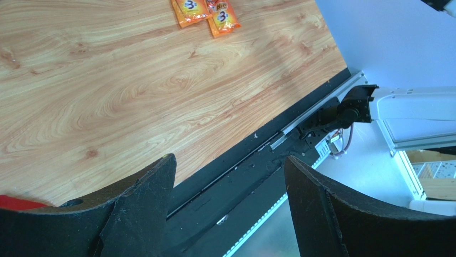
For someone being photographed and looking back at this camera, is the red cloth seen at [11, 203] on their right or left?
right
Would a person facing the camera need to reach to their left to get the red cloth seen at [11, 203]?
no
